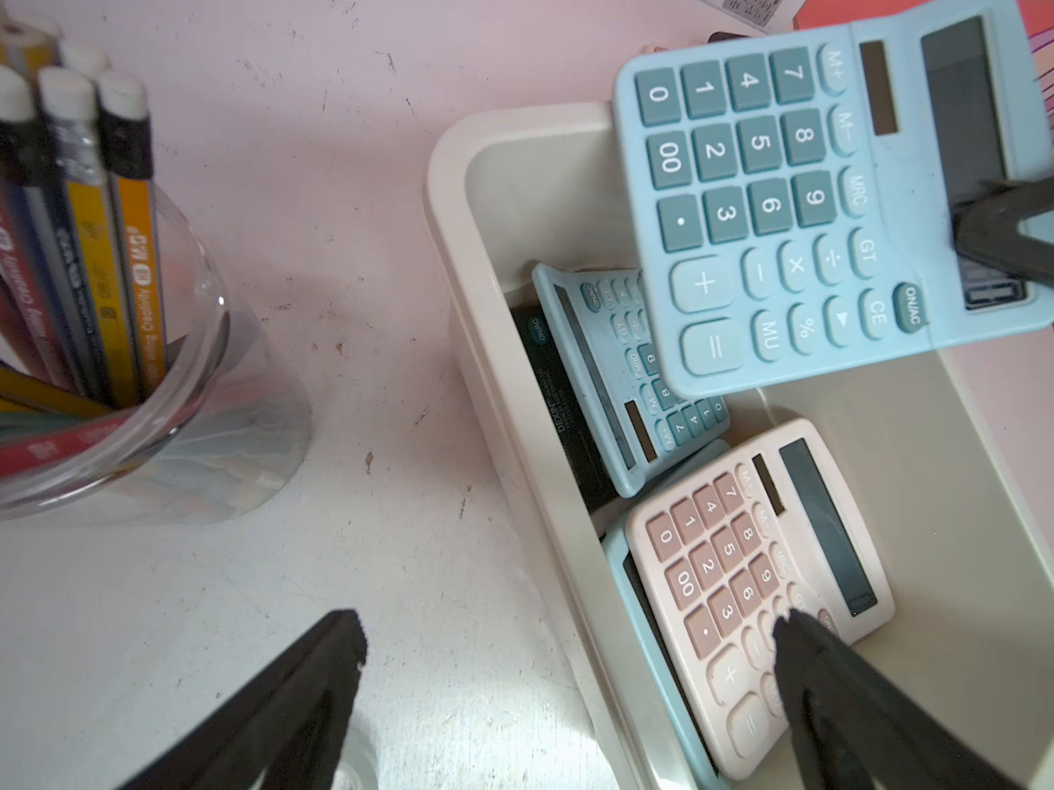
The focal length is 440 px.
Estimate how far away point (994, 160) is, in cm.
16.6
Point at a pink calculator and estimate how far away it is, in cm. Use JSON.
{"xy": [750, 566], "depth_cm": 22.7}
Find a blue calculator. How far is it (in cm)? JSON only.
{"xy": [784, 205], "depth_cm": 16.7}
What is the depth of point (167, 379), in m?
0.099
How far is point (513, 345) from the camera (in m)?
0.134
